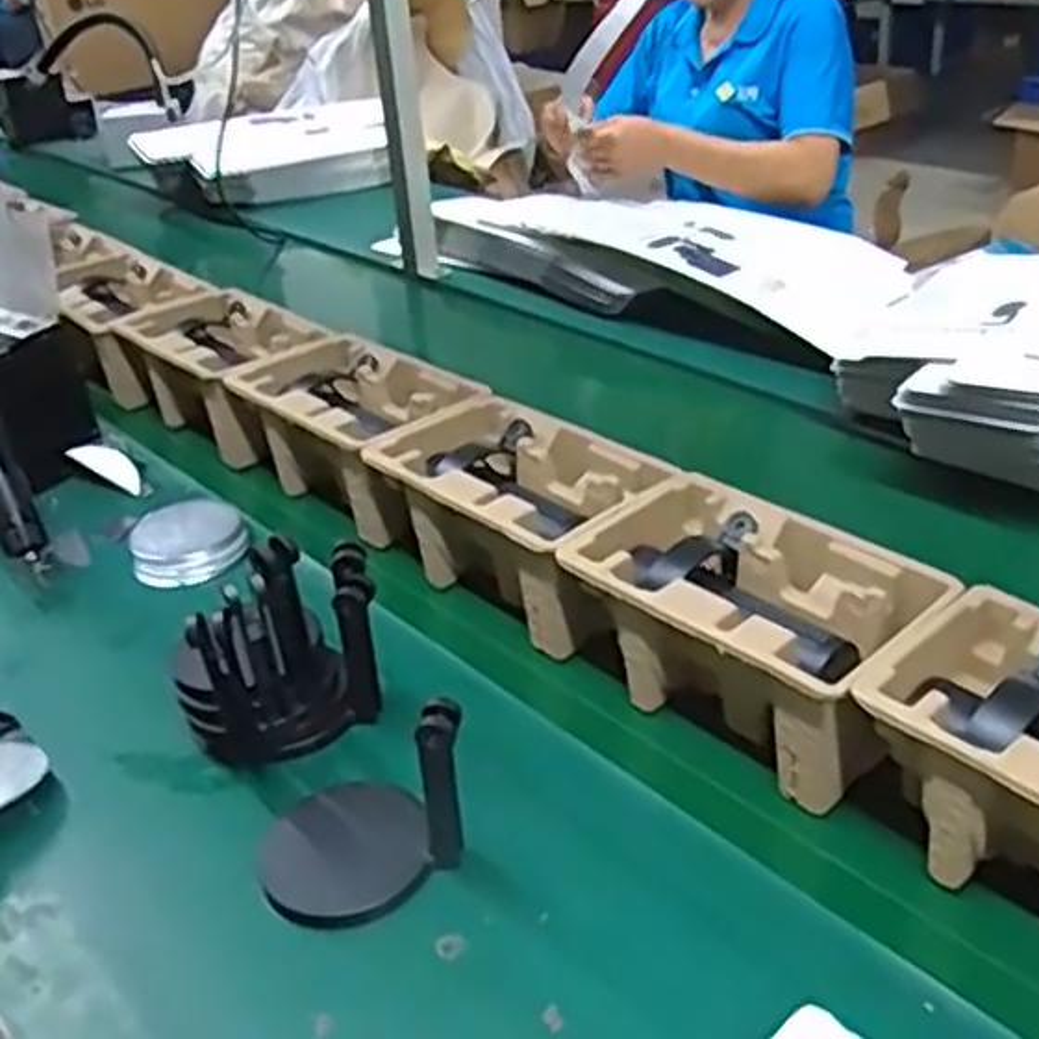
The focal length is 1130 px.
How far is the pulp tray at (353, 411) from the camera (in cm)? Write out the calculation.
Edge pixels: (286, 494), (479, 384)
Physical size: about 20.7 cm
Size in pixels = sqrt((479 - 286)^2 + (494 - 384)^2) = 222 px
Depth = focal length * physical size / size in pixels = 1130 * 20.7 / 222 = 105.4 cm
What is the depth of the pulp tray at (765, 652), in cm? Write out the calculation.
Edge pixels: (556, 555), (959, 591)
Physical size: about 26.9 cm
Size in pixels = sqrt((959 - 556)^2 + (591 - 555)^2) = 405 px
Depth = focal length * physical size / size in pixels = 1130 * 26.9 / 405 = 75.1 cm
